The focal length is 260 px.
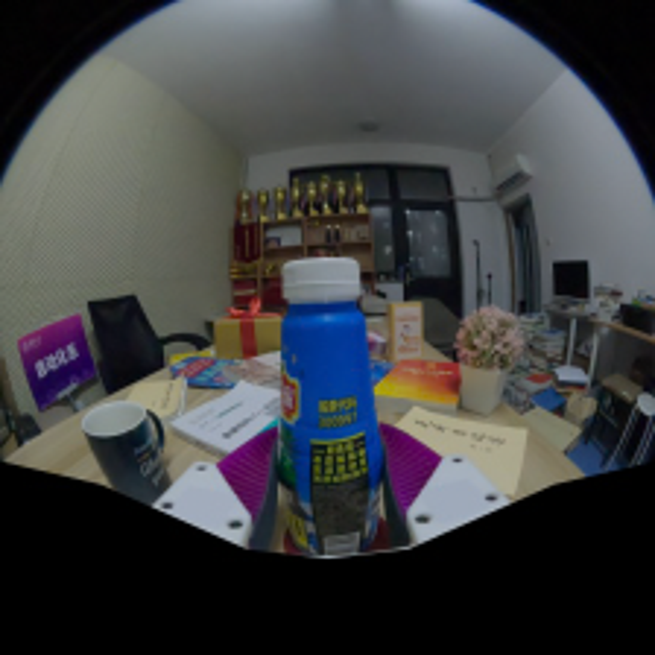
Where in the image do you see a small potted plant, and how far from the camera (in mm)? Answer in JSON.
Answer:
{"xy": [486, 352], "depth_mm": 311}

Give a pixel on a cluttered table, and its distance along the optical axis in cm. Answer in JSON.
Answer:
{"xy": [504, 445], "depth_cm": 22.6}

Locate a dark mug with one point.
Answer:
[127,448]

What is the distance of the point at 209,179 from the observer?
237.8 cm

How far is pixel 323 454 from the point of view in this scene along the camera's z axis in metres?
0.09

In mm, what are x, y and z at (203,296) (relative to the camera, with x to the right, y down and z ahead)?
(-1405, -327, 2600)

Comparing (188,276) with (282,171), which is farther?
(282,171)

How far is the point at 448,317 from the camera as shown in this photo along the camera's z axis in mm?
2642

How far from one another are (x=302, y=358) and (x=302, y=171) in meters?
3.80

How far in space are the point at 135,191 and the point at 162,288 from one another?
93.7cm

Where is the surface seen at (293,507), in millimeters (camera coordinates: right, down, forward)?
(-17, 88, 100)

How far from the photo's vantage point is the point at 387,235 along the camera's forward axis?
324.5 centimetres

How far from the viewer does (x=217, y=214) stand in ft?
8.86

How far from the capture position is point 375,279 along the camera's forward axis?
3312 mm

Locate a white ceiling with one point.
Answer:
(323, 65)

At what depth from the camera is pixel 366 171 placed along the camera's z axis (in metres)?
3.11

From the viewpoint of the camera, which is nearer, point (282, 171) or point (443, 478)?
point (443, 478)

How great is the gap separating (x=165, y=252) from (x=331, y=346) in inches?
96.41

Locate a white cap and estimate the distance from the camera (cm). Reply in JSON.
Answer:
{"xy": [323, 282], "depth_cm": 9.5}

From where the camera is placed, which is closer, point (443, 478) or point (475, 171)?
point (443, 478)

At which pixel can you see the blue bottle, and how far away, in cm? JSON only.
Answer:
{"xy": [328, 410], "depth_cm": 9.4}

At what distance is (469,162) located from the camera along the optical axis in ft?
9.30

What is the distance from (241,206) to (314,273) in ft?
11.86
